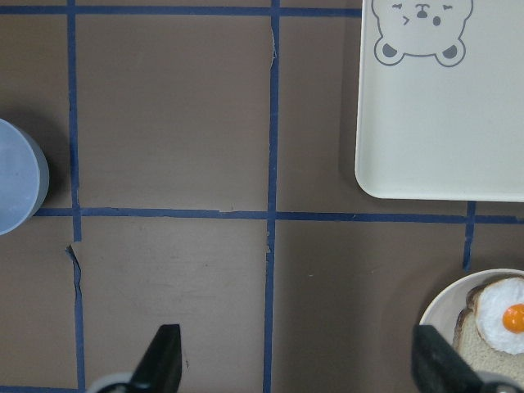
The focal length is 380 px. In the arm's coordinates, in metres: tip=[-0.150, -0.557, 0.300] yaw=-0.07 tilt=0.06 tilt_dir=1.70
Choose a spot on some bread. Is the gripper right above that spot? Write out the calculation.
Bread: pixel (479, 355)
Spot straight below the gripper: (279, 231)
Error right in the image: about 0.242 m
Error up in the image: about -0.156 m
Image right, in the arm's axes = (cos(yaw), sin(yaw)) = (cos(-0.07), sin(-0.07)) = (0.998, -0.070)
Image up, in the arm's axes = (-sin(yaw), cos(yaw)) = (0.070, 0.998)
Move = error right * image right + error up * image up = 0.242 * (0.998, -0.070) + (-0.156) * (0.070, 0.998) = (0.231, -0.173) m
Goal = tip + move = (-0.150, -0.557) + (0.231, -0.173) = (0.081, -0.730) m
Distance to move = sqrt(0.231^2 + (-0.173)^2) = 0.289 m
Lined up (within 0.02 m)? 0.289 >= 0.02, so no
